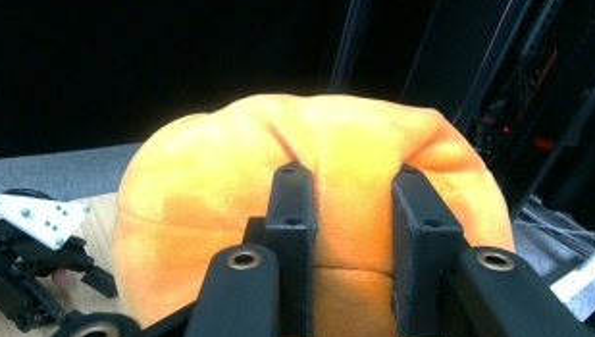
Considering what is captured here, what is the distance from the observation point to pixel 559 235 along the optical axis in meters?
1.848

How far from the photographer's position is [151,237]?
0.113 metres

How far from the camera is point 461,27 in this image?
1.337 metres

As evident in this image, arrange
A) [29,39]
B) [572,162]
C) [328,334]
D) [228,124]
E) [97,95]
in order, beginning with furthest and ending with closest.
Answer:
[572,162] > [97,95] > [29,39] > [228,124] > [328,334]

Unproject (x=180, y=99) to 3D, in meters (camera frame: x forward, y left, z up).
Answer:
(1.477, 0.412, 0.243)

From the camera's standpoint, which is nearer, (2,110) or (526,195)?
(2,110)

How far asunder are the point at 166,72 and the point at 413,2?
0.836 meters

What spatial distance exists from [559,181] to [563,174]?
0.136 ft

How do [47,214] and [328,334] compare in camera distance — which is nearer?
[328,334]

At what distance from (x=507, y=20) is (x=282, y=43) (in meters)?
0.741

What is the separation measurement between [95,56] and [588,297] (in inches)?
74.76

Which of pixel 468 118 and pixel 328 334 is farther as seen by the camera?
pixel 468 118

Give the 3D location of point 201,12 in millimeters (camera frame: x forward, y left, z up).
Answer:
(1324, 302, 489)

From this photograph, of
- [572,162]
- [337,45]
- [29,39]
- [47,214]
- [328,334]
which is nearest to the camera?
[328,334]

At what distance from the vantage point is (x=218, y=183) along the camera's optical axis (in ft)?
0.369

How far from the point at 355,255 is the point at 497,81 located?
80.58 inches

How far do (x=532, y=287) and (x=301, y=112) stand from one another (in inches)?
2.98

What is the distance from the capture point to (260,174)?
11.2 centimetres

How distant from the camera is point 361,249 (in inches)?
3.79

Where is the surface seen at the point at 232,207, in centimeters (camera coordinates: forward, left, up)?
(11.1, 1.7, -1.0)

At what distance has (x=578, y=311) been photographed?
4.813 ft

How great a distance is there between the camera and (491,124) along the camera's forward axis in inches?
75.24

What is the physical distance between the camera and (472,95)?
1.419 m
